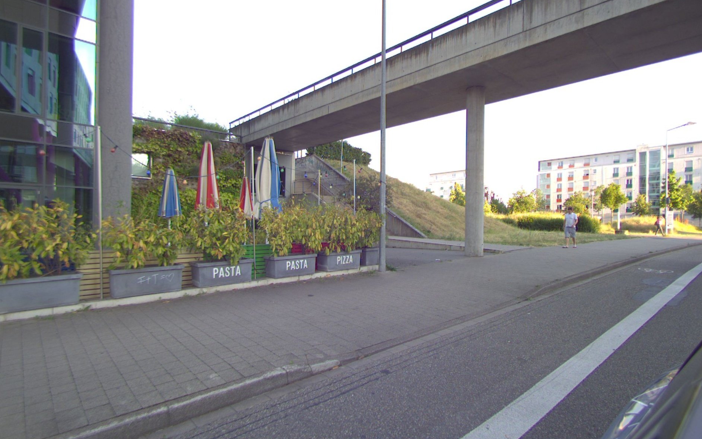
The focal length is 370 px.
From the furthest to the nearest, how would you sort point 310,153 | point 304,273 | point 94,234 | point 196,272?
point 310,153, point 304,273, point 196,272, point 94,234

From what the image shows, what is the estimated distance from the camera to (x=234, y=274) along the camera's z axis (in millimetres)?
6649

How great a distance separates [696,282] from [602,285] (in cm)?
251

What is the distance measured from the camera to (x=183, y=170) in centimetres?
1916

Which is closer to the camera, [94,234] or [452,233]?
[94,234]

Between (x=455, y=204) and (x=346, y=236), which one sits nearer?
(x=346, y=236)

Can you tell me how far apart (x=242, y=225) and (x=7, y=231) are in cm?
318

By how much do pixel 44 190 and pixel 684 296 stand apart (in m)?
16.7

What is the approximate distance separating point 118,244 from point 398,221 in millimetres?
17058

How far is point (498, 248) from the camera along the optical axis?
44.7ft

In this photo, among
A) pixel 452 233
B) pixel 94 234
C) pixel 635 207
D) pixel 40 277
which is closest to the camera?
pixel 40 277

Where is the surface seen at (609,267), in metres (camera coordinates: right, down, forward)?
(7.03, 1.26, 10.16)

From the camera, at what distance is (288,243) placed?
736 cm

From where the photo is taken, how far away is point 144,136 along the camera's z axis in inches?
710

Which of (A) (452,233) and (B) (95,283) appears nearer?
(B) (95,283)

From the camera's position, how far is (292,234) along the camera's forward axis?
7.55 m

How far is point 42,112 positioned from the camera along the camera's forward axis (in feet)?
37.5

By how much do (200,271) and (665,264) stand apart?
522 inches

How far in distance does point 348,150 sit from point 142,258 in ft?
83.3

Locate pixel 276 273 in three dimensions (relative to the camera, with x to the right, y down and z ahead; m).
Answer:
(-1.46, 1.03, 7.27)

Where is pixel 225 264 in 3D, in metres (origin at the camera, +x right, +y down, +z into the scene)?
(-2.24, 0.76, 6.57)

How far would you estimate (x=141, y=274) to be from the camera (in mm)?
5676

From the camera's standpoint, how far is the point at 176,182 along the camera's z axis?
51.3 ft
